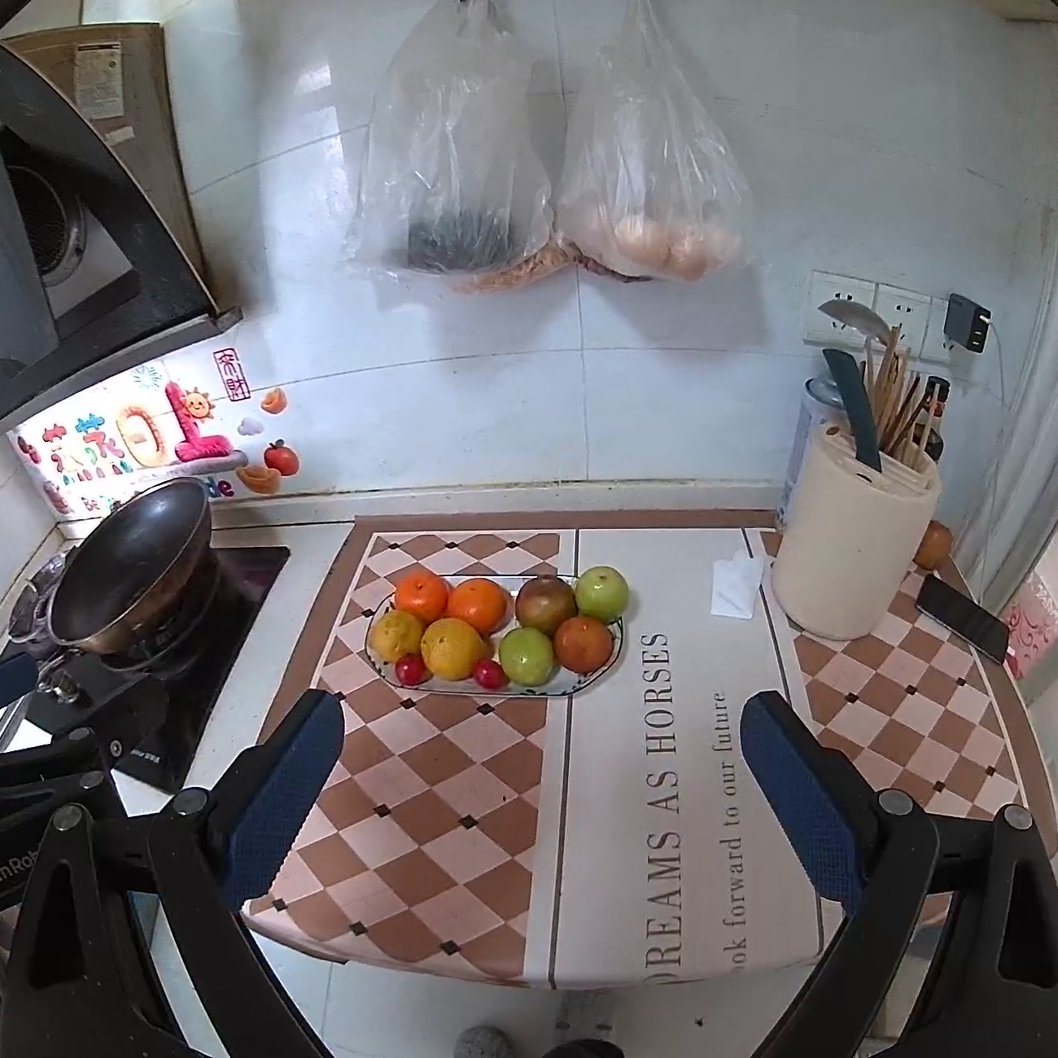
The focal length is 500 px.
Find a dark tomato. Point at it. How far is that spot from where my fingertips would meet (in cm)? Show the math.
Where the fingertips would meet: at (544, 691), depth: about 12.9 cm
Dark tomato: at (544, 603), depth: about 50.0 cm
Ahead = object depth - fingertip depth = 50.0 - 12.9 = 37.1 cm
Right of the fingertips: about 0.3 cm
Down from the fingertips: about 1.4 cm
Total distance = sqrt(ahead^2 + right^2 + down^2) = sqrt(37.1^2 + 0.3^2 + 1.4^2) = 37.1 cm
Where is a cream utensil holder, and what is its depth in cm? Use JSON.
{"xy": [854, 546], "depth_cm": 42.0}
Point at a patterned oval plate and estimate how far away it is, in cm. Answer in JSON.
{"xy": [599, 666], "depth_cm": 47.1}
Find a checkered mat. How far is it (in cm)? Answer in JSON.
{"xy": [422, 782], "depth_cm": 42.9}
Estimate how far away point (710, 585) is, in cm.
57.8
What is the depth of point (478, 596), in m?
0.52
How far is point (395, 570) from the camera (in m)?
0.64
